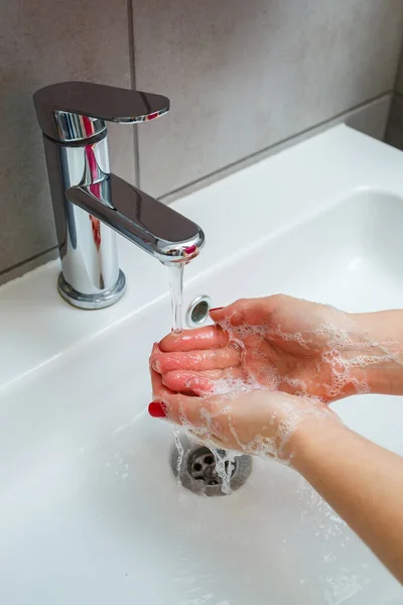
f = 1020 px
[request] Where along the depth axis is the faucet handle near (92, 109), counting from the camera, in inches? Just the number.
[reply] 27.5
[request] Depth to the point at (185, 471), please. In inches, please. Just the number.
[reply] 32.5
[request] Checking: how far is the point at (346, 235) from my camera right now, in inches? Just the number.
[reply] 38.5
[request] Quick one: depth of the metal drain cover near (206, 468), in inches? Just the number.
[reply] 32.8
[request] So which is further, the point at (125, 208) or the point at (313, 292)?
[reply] point at (313, 292)
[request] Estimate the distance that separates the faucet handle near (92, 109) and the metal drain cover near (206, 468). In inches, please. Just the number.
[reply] 12.2
